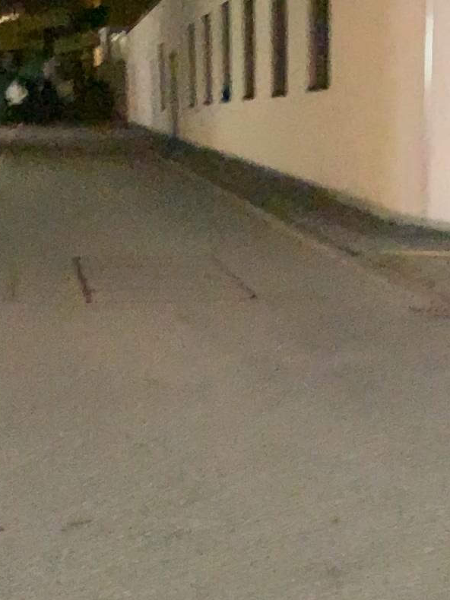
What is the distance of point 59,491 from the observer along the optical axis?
4.18 metres

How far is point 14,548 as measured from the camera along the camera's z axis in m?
3.68

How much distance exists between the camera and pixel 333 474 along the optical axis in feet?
14.3

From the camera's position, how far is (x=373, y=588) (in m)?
3.44

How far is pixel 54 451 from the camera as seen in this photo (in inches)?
179

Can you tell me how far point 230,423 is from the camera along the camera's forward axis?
483 cm
